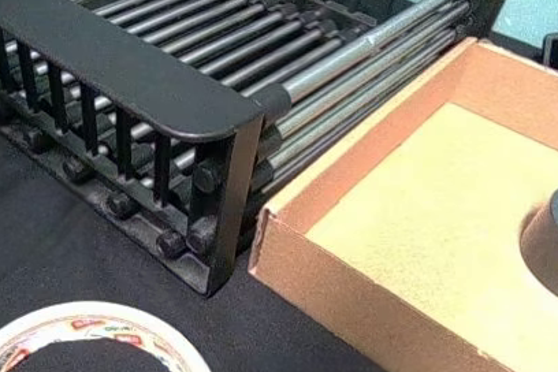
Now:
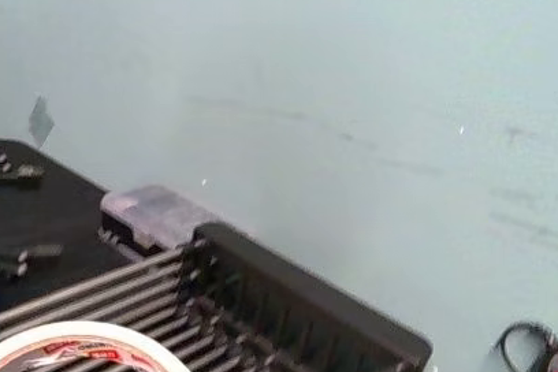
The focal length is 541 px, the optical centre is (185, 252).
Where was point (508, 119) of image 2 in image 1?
out of view
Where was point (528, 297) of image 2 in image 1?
out of view
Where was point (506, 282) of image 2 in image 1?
out of view
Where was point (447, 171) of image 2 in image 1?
out of view
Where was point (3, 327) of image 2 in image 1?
out of view
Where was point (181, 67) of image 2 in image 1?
out of view
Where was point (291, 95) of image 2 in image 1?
out of view
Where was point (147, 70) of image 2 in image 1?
out of view
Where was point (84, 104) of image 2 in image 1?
out of view
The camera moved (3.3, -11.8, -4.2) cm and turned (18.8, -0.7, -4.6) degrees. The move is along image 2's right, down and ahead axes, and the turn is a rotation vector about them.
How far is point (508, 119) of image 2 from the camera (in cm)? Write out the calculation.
Match in image 1: out of view, so can't triangulate
Estimated depth: about 36.5 cm
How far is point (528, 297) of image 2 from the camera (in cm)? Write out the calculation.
Match in image 1: out of view, so can't triangulate
Estimated depth: about 38.6 cm
